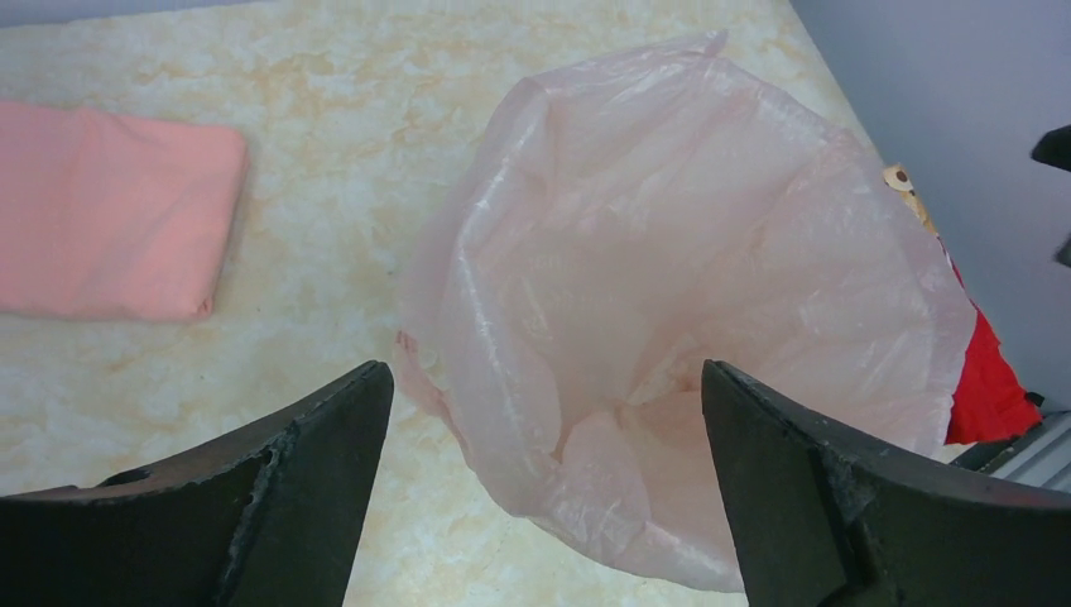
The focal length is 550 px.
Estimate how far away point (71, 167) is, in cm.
40.7
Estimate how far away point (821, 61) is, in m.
0.744
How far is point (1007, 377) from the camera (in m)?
0.622
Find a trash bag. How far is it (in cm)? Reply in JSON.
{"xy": [671, 228], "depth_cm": 33.1}
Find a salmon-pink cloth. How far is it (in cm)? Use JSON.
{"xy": [120, 183], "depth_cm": 41.4}
